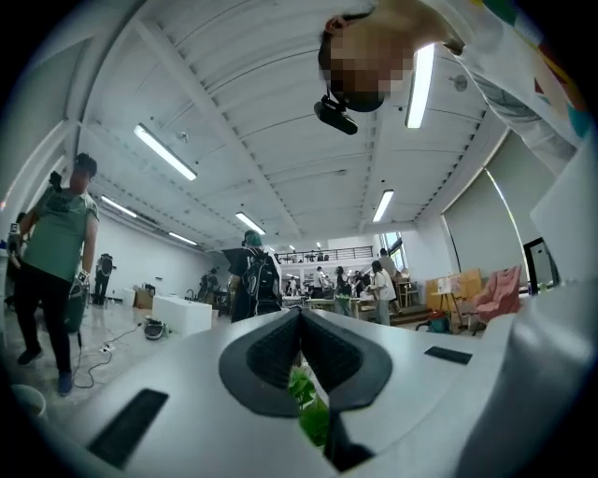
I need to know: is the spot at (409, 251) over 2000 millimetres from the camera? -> yes
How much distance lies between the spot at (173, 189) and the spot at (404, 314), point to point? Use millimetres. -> Best guess: 6289 millimetres.
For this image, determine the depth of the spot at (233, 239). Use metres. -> Somewhere near 4.782 metres.
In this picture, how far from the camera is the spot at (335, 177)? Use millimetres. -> 2412 millimetres from the camera.
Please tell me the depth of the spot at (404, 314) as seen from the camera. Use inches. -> That's 117.8 inches.
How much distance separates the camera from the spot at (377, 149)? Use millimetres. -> Approximately 1660 millimetres.
